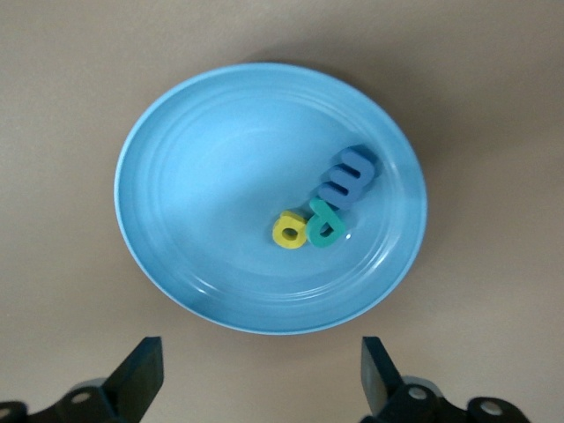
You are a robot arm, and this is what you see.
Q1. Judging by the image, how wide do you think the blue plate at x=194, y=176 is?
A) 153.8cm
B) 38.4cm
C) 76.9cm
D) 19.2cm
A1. D

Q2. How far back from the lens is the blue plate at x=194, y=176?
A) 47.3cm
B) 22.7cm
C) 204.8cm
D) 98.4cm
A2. B

